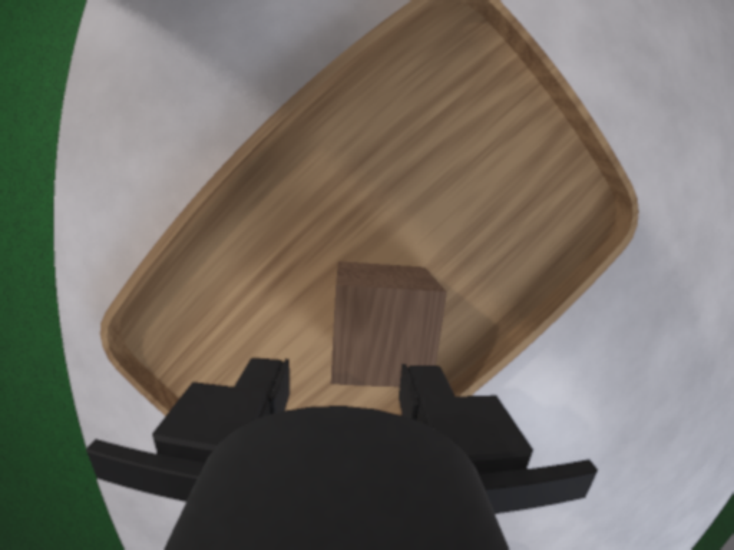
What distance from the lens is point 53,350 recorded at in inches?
41.42

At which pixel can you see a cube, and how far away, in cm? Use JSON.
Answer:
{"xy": [384, 322], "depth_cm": 15.3}

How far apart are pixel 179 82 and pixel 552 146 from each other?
20.4 cm

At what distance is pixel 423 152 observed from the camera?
0.180 meters

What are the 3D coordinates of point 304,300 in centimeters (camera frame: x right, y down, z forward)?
(-3.3, 1.3, 19.5)

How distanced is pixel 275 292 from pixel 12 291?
1.524 m

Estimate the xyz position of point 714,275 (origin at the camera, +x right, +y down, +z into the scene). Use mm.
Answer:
(279, 1, 213)

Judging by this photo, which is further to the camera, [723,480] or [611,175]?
[723,480]

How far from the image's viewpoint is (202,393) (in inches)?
3.82

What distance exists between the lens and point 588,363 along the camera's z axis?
22.0 centimetres

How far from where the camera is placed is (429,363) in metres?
0.158

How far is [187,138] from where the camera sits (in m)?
0.174

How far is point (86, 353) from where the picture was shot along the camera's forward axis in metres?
0.199

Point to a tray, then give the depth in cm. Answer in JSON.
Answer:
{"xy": [386, 184], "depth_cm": 18.3}

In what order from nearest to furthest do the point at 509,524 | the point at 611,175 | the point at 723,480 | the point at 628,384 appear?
the point at 611,175 < the point at 628,384 < the point at 509,524 < the point at 723,480

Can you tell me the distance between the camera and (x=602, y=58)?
17.2 cm

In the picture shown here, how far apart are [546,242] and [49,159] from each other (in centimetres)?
138.7

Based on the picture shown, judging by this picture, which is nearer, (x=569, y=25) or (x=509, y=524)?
(x=569, y=25)

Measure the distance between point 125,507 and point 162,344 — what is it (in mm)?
187
